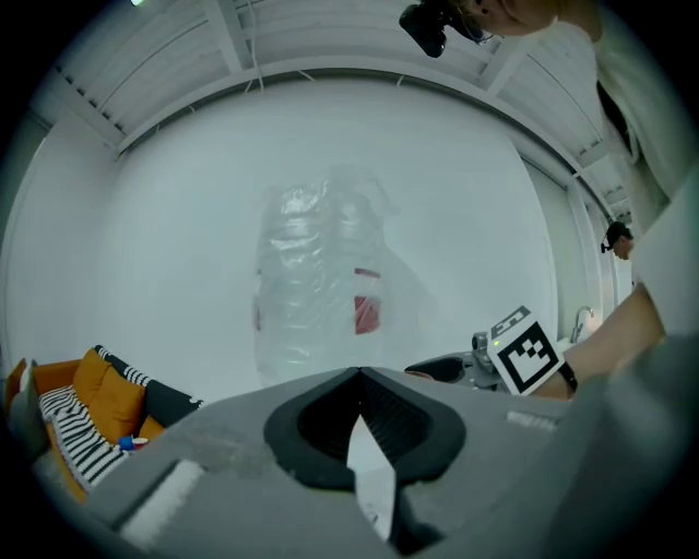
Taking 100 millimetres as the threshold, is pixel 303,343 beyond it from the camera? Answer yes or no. yes
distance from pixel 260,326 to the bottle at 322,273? roughly 133 millimetres
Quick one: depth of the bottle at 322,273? roughly 223 millimetres
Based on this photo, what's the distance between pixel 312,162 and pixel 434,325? roughly 842 millimetres
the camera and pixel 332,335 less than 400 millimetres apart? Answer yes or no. yes
